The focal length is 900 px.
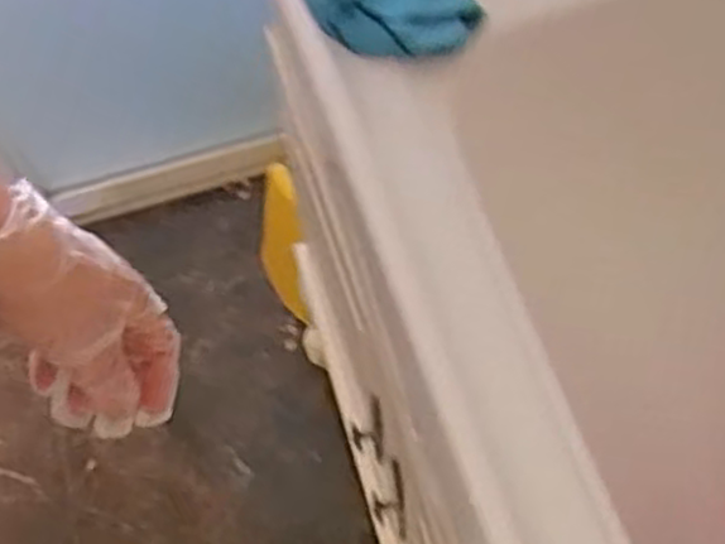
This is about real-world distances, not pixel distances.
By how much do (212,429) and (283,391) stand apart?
0.348ft

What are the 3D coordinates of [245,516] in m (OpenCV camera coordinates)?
(-0.149, 0.314, 1.184)

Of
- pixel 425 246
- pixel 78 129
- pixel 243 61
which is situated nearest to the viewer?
pixel 425 246

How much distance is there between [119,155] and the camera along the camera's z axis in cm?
136.1

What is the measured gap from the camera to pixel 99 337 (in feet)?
1.504

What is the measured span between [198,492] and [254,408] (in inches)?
5.06

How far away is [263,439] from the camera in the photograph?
3.986ft

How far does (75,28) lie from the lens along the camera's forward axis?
125.8 centimetres

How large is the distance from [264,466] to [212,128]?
1.573 feet

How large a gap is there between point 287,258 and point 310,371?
0.192 metres

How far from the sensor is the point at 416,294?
1.352 ft

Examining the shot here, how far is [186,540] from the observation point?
1.180 m

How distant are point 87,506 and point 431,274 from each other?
0.931 meters

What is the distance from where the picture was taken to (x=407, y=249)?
42.0 centimetres

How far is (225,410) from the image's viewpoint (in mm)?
1241

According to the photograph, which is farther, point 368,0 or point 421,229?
point 368,0

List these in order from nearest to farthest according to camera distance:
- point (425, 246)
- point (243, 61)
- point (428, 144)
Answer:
point (425, 246) < point (428, 144) < point (243, 61)

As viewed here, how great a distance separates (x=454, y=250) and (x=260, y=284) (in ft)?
3.115

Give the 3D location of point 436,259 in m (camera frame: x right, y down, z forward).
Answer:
(0.035, -0.006, 0.424)

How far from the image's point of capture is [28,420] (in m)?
1.268

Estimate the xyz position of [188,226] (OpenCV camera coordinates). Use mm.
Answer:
(-271, -72, 1422)

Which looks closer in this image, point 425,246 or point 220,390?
point 425,246

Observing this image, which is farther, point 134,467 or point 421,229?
point 134,467
